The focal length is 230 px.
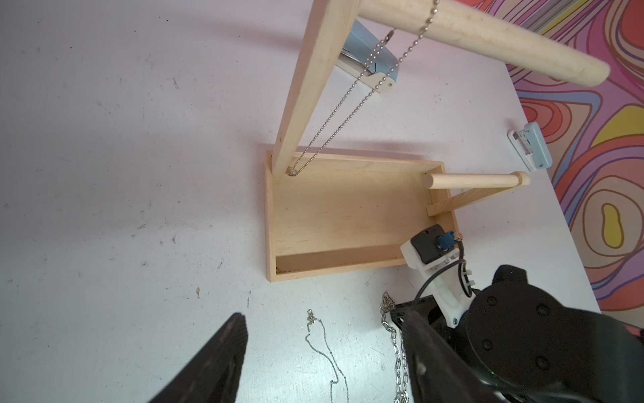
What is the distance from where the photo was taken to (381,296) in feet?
1.082

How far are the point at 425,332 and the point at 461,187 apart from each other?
0.202 m

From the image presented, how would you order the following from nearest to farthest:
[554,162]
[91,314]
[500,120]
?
[91,314] < [500,120] < [554,162]

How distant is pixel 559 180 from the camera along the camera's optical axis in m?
0.599

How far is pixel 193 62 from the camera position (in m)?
0.323

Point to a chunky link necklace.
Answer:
[397,362]

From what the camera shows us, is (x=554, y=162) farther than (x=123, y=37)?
Yes

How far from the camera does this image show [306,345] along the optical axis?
0.279 meters

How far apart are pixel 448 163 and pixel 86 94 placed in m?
0.569

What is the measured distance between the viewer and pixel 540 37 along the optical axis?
0.479 feet

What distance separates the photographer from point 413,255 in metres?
0.264

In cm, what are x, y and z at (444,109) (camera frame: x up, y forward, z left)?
(18.0, 49.2, -26.6)

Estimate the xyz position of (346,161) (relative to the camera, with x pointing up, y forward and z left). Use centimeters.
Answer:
(5.0, 33.2, -3.5)

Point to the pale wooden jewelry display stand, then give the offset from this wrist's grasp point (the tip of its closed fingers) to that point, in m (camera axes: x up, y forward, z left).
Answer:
[347, 216], offset (0.024, 0.247, -0.038)

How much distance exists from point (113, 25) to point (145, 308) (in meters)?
0.341

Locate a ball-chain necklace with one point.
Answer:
(335, 115)

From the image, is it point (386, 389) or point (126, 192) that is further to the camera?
point (386, 389)

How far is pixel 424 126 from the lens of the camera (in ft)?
1.499

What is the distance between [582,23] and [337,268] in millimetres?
825

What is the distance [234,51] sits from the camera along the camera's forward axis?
350 millimetres
